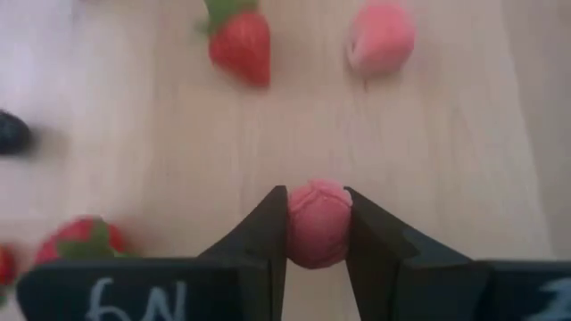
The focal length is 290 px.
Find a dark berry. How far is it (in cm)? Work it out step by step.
Position in the image: (14, 130)
Edge pixels: (15, 117), (15, 152)
Apparent size = 152 - 117 = 35 px
Actual size: about 1.8 cm
Depth = focal length * actual size / apparent size = 290 * 1.8 / 35 = 14.9 cm
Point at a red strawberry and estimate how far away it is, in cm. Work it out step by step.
Position in the image: (238, 48)
Edge pixels: (209, 49), (269, 49)
Apparent size = 269 - 209 = 60 px
Actual size: about 2.9 cm
Depth = focal length * actual size / apparent size = 290 * 2.9 / 60 = 14.0 cm
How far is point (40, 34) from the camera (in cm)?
16.7
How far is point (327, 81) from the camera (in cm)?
14.9
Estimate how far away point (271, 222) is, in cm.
7.8
